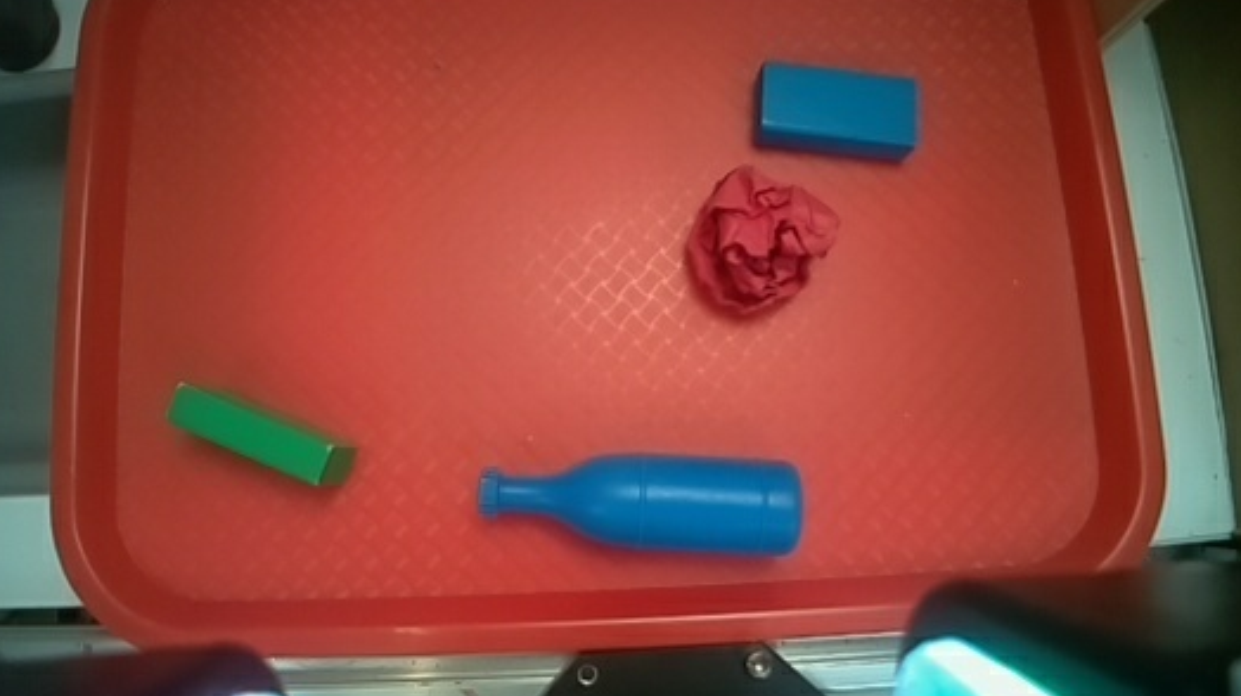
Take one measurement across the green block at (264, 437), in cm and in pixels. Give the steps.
Real size: about 6.8 cm
Edges: (174, 398), (346, 473)
Size in pixels = sqrt((346 - 174)^2 + (473 - 398)^2) = 188 px
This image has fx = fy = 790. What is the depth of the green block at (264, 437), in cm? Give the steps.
Distance from the camera = focal length * real size / size in pixels = 790 * 6.8 / 188 = 28.6 cm
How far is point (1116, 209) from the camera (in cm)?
29.8
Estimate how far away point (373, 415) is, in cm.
29.8
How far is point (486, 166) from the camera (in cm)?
30.9
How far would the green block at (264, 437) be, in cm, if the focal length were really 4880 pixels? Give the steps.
Distance from the camera = focal length * real size / size in pixels = 4880 * 6.8 / 188 = 176.5 cm
